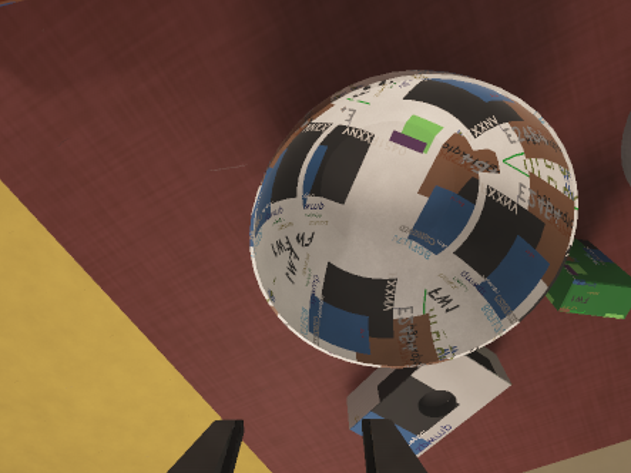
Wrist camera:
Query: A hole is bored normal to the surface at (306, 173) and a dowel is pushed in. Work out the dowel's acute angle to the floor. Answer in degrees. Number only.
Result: 42
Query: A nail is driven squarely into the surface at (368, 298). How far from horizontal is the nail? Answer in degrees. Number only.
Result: 29
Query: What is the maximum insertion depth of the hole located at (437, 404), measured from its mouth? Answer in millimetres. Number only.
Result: 10
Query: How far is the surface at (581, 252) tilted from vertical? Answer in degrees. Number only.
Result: 0
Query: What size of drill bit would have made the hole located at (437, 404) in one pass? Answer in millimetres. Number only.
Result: 28
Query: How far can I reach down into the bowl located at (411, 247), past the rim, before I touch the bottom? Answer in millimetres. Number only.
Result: 74
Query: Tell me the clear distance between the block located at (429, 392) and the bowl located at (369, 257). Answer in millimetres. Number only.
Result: 40
